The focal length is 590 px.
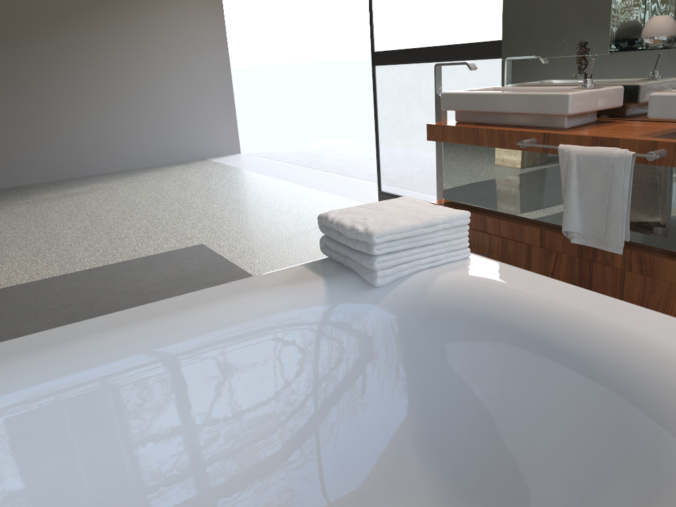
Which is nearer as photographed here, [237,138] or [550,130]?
[550,130]

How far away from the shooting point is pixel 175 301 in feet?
4.66

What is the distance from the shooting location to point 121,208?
4.85 metres

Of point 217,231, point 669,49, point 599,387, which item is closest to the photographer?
point 599,387

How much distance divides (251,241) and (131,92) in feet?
13.0

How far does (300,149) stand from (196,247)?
4.11 meters

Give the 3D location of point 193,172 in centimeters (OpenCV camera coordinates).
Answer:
(-157, -82, 636)

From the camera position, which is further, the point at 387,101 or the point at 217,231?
the point at 387,101

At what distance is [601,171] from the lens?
2052 mm

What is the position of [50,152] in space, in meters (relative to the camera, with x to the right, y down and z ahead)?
(-3.15, -1.04, 6.41)

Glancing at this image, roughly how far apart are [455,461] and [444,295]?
1.25ft

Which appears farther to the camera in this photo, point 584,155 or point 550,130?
point 550,130

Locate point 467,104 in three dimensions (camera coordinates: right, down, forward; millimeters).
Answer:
(606, -668, 2734)

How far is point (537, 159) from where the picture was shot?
8.03ft

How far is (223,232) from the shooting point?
3932 millimetres

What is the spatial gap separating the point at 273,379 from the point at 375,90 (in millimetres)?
3123

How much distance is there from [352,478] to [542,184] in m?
1.58

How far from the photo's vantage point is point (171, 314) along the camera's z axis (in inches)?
52.9

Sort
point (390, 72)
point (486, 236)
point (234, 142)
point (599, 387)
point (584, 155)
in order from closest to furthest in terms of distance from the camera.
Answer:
point (599, 387) < point (584, 155) < point (486, 236) < point (390, 72) < point (234, 142)

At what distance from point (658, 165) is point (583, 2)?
38.6 inches

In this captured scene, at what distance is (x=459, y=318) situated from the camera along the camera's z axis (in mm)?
1382

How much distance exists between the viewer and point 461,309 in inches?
54.5

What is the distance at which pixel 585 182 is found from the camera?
2115 mm
